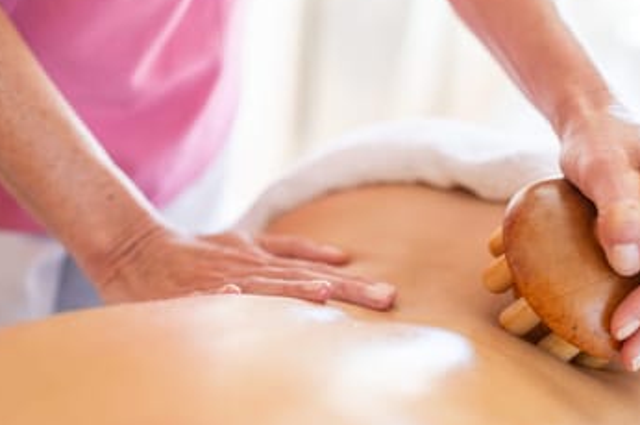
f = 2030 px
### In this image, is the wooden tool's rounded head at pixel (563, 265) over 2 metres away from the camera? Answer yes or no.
No.

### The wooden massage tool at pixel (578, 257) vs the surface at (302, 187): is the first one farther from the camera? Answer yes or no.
No.

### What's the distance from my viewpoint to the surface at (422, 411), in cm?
93.4 centimetres.

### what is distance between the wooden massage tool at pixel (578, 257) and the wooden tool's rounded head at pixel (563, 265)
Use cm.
1.0 centimetres.

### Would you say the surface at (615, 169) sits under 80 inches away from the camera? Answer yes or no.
Yes.

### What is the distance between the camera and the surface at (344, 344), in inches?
38.4 inches.

